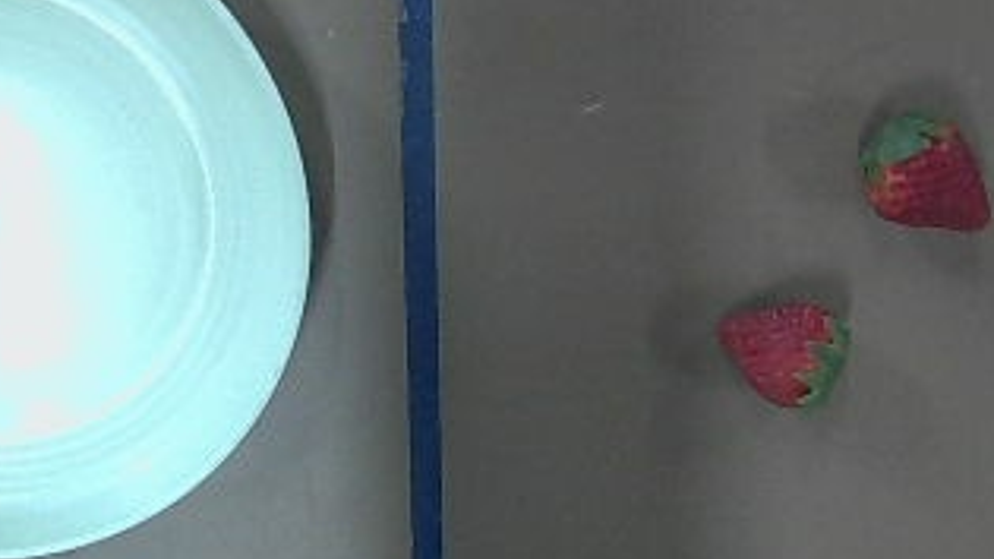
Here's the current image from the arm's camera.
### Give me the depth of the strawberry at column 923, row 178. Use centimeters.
40.9 centimeters

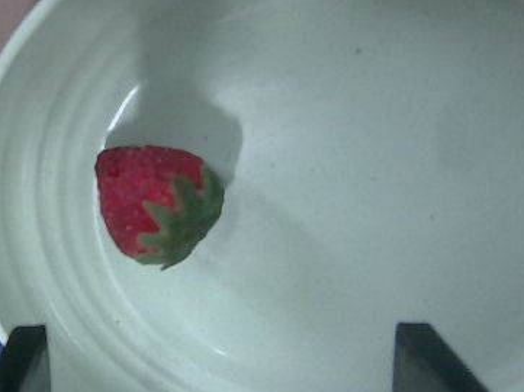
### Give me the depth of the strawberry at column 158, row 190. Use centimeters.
16.2 centimeters

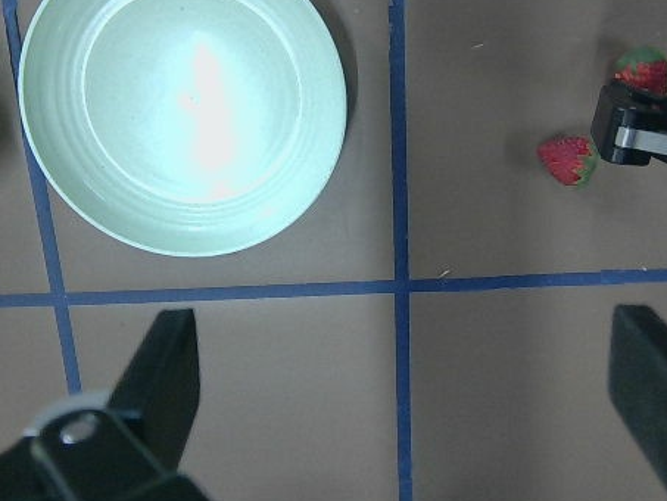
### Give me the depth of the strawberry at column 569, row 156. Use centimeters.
42.6 centimeters

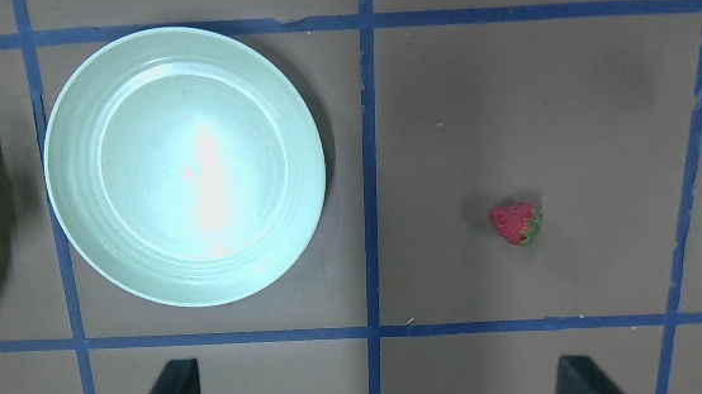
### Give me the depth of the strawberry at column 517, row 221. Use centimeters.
42.7 centimeters

